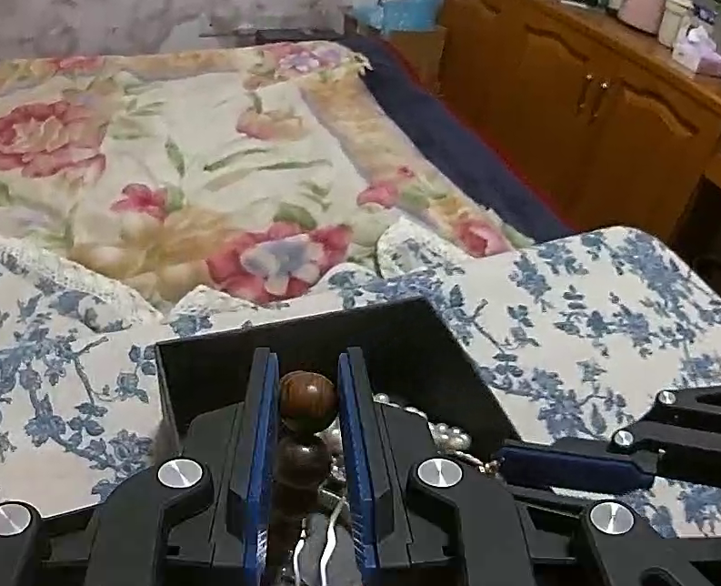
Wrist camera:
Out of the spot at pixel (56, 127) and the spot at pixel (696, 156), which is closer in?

The spot at pixel (56, 127)

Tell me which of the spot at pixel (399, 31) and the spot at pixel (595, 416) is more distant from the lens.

The spot at pixel (399, 31)

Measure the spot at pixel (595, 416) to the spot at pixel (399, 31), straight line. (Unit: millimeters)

About 1699 mm

